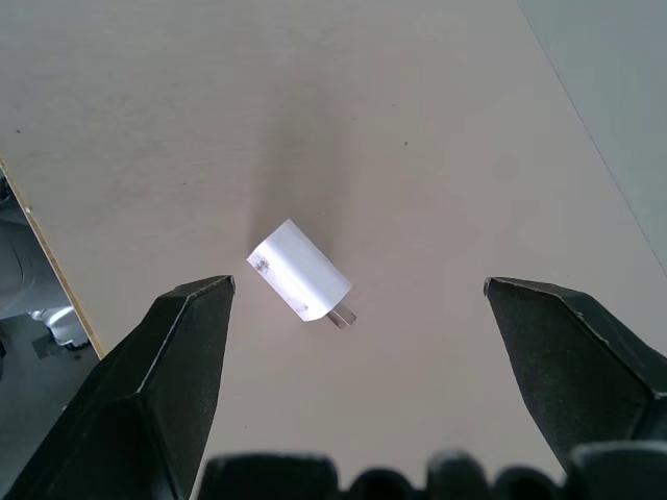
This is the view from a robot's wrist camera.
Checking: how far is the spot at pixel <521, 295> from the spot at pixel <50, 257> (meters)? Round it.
0.18 meters
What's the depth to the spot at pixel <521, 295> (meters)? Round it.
0.09 meters
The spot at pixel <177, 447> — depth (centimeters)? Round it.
7 centimeters
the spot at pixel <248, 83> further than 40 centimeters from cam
nope
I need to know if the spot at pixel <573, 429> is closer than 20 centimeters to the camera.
yep
